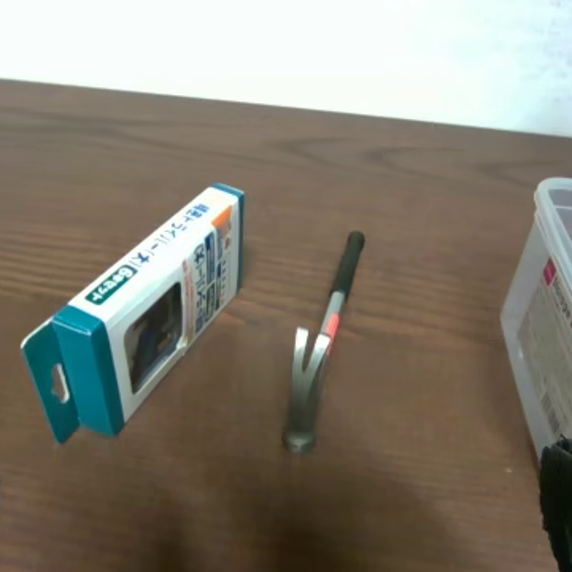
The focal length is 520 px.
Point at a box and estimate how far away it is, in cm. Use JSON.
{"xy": [102, 351], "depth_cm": 22.4}
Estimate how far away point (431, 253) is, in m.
0.40
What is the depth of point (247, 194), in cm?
44.9
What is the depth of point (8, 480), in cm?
24.2
